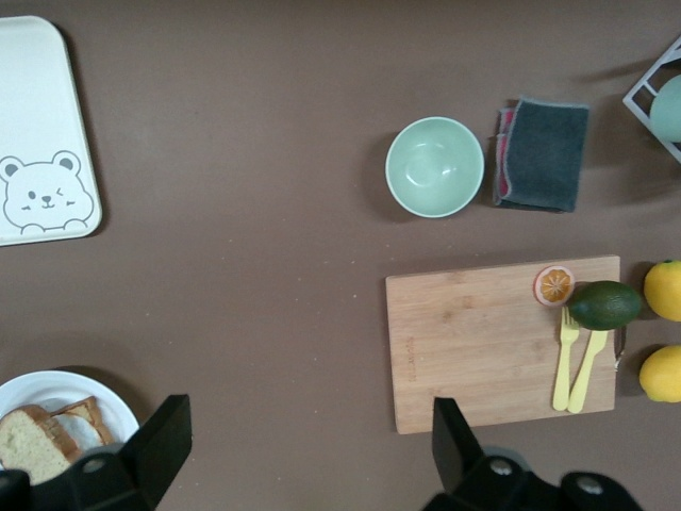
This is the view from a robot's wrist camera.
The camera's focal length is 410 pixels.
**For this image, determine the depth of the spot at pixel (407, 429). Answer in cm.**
about 59.9 cm

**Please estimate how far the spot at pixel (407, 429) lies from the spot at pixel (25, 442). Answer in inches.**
about 20.3 in

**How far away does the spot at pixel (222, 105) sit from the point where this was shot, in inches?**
about 20.7 in

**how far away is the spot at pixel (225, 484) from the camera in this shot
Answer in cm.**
about 62.1 cm

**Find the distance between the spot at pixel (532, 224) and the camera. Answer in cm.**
about 56.6 cm

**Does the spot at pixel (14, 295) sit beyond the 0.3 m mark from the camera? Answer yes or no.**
yes

